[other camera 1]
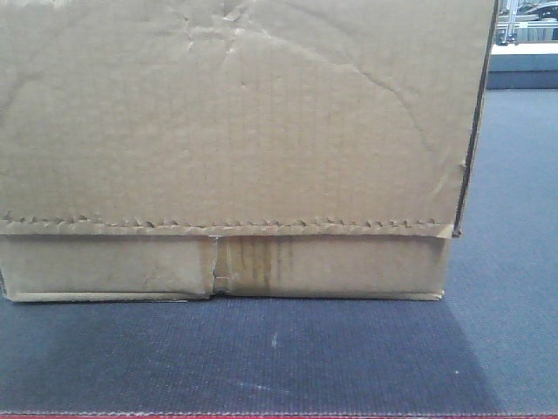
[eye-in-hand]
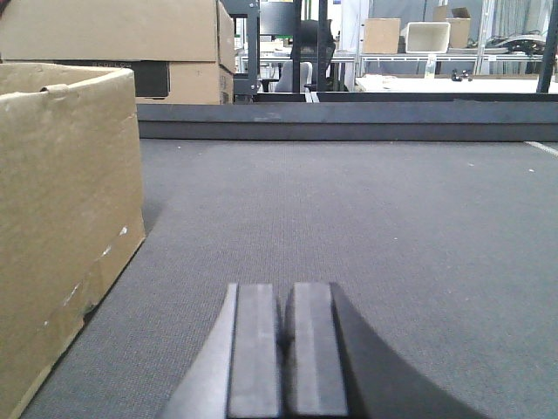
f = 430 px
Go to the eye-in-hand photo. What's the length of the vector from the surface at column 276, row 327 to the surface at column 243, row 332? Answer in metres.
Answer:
0.008 m or so.
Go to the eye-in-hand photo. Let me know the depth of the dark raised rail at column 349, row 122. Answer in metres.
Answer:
I'd estimate 0.941 m.
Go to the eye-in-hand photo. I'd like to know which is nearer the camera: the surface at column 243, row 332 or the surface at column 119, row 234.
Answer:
Going with the surface at column 243, row 332.
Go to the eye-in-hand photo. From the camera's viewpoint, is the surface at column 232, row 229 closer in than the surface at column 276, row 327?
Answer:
no
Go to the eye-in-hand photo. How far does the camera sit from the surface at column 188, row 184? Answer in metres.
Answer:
Approximately 0.702 m.
